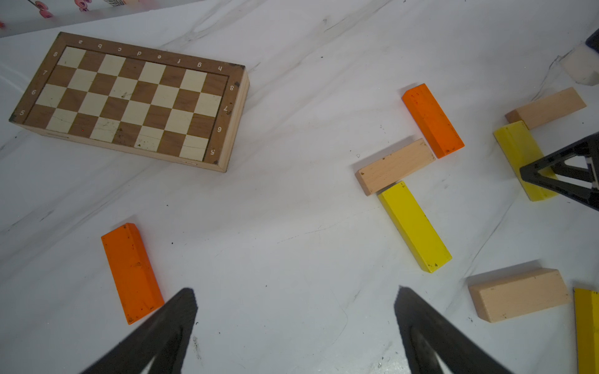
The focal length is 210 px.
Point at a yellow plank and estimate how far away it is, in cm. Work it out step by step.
Pixel: (431, 253)
Edge pixels: (401, 236), (427, 219)
Apparent size = √((427 - 401)² + (236 - 219)²) = 31 px
Physical size ≈ 3.2 cm
Depth = focal length × physical size / apparent size = 210 × 3.2 / 31 = 21.7 cm
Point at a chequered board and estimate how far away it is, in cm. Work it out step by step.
Pixel: (128, 100)
Edge pixels: (120, 145), (139, 47)
Apparent size = √((139 - 120)² + (145 - 47)²) = 100 px
Physical size ≈ 12.0 cm
Depth = focal length × physical size / apparent size = 210 × 12.0 / 100 = 25.2 cm
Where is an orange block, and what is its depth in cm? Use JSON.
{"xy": [138, 290], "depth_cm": 20.6}
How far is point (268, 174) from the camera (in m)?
0.251
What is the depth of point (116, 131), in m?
0.230
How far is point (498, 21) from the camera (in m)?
0.311
